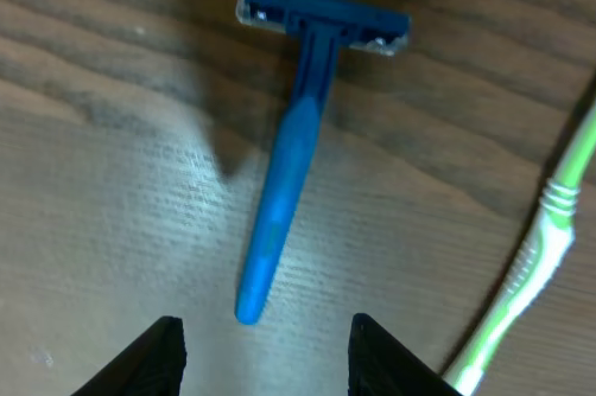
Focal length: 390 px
**Question:** If the image centre were the origin and the x-axis pointed left, would the toothbrush at x=550, y=238's x value be negative or positive?
**Answer:** negative

**Question:** Would you agree or disagree that, from the camera's view, the toothbrush at x=550, y=238 is not on the gripper's left?
**Answer:** agree

**Question:** A curtain is lowered over the photo from its top edge. Which of the toothbrush at x=550, y=238 or the blue razor at x=333, y=24 gets covered first?
**Answer:** the blue razor

